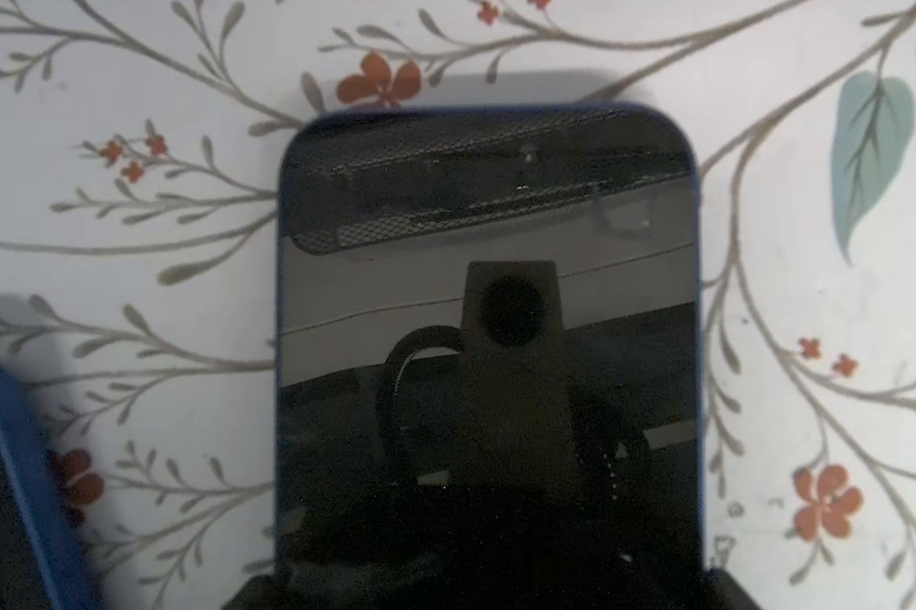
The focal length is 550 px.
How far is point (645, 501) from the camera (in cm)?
8.6
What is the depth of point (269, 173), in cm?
10.3
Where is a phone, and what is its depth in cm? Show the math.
Position in the image: (492, 481)
Endpoints: (277, 442), (697, 442)
Size in pixels = 697 - 277 = 420 px
True size: about 6.6 cm
Distance from the camera = focal length * true size / size in pixels = 550 * 6.6 / 420 = 8.6 cm
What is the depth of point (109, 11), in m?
0.106
